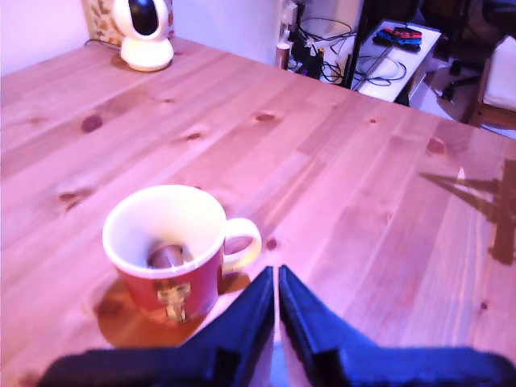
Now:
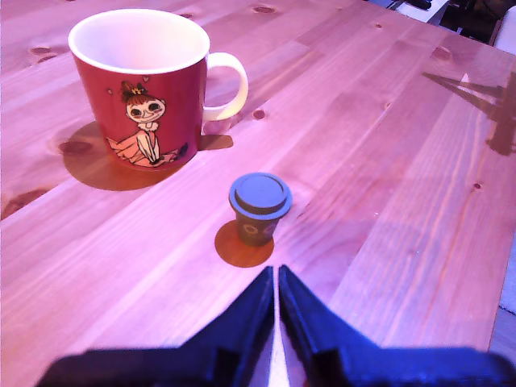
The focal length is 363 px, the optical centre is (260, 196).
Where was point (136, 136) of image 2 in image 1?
[165, 308]
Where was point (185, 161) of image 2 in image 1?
[209, 310]
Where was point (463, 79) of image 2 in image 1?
[459, 175]
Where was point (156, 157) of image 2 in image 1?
[182, 318]
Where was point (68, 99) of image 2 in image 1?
[97, 251]
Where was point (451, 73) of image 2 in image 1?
[447, 170]
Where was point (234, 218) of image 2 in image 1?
hidden
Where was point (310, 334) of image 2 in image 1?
on the gripper
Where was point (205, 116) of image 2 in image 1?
[223, 267]
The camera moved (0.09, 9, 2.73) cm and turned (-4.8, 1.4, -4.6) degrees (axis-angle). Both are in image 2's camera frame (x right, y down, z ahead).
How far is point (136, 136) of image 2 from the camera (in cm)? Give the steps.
In image 1: (165, 308)
Lens distortion: small
Without the rotation = (165, 308) rotated by (4.8, -1.4, 4.6) degrees = (150, 268)
Parallax in y = 268 − 136 = 132 px
Pixels from centre = 268 − 196 = 72 px
Depth = (focal length × move down − pixels from centre × move ahead) / parallax = (363 × 9 − 72 × 2.73) / 132 = (3267 − 196.56) / 132 = 3070.44 / 132 = 23.3 cm
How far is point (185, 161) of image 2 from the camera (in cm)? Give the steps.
In image 1: (209, 310)
Lens distortion: small
Without the rotation = (209, 310) rotated by (4.8, -1.4, 4.6) degrees = (194, 273)
Parallax in y = 273 − 161 = 112 px
Pixels from centre = 273 − 196 = 77 px
Depth = (focal length × move down − pixels from centre × move ahead) / parallax = (363 × 9 − 77 × 2.73) / 112 = (3267 − 210.21) / 112 = 3056.79 / 112 = 27.3 cm
